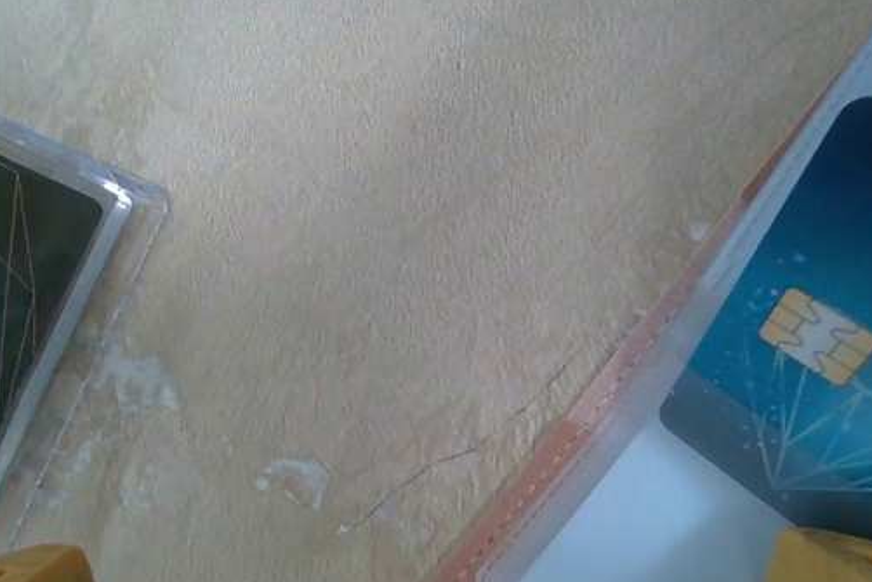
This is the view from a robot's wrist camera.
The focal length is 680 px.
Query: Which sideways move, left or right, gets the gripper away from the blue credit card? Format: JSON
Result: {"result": "left"}
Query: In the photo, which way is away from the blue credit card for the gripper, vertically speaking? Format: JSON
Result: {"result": "down"}
